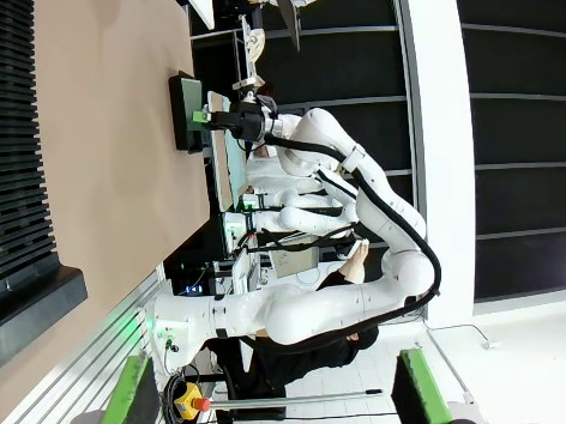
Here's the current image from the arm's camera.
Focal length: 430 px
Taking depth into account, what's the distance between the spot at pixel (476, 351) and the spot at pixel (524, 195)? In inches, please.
83.4
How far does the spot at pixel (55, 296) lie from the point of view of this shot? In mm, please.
319
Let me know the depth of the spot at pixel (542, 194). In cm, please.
501.7
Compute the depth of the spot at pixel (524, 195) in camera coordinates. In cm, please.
503.6
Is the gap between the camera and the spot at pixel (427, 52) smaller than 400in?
yep
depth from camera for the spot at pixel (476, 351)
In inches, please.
173.6
